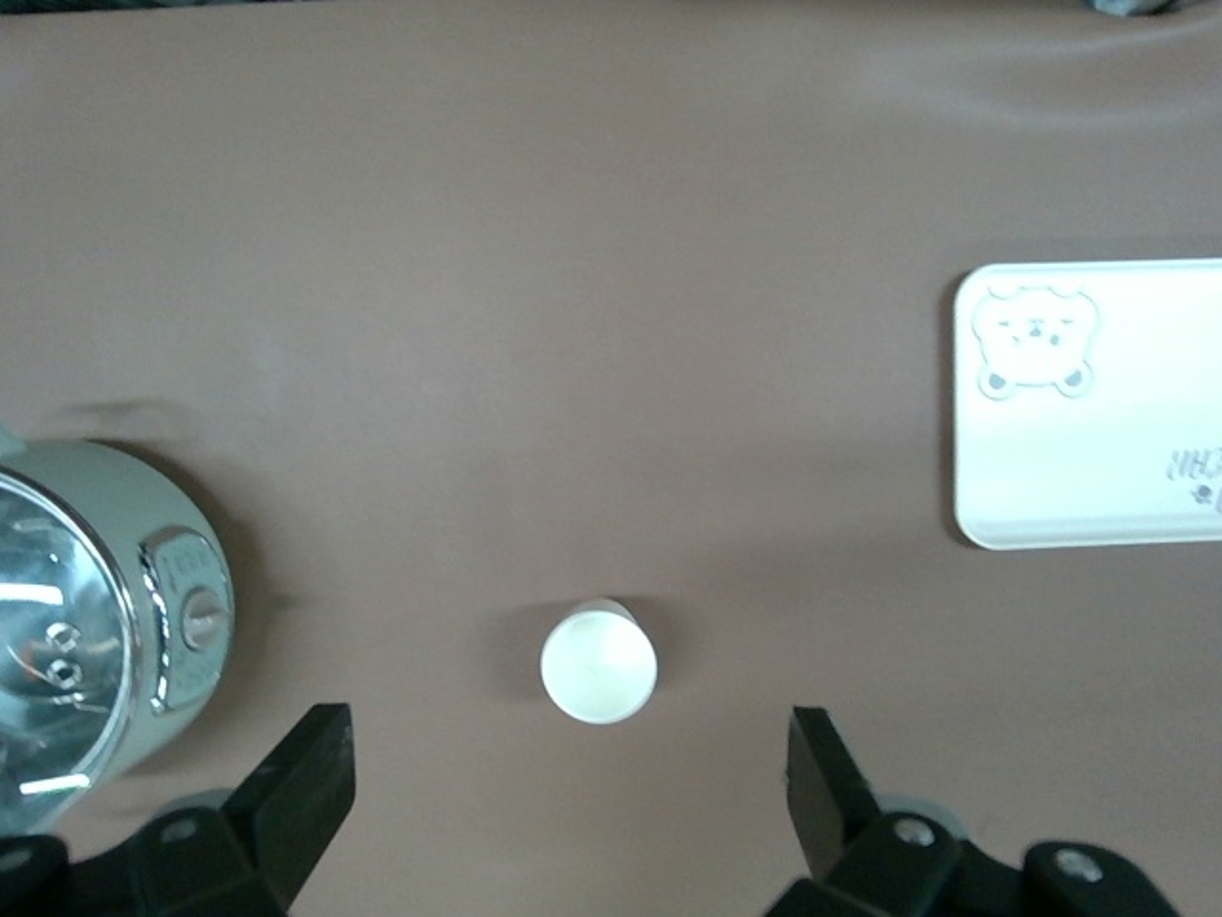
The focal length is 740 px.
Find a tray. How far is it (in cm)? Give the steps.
Location: (1089, 480)
Edge pixels: (1087, 262), (1087, 545)
Size in the image = 545 − 262 = 283 px
True size ≈ 22.3 cm
Distance = focal length × true size / size in the image = 740 × 22.3 / 283 = 58.3 cm
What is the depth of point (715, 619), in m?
0.587
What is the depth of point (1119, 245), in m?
0.579
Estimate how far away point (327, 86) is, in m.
0.554
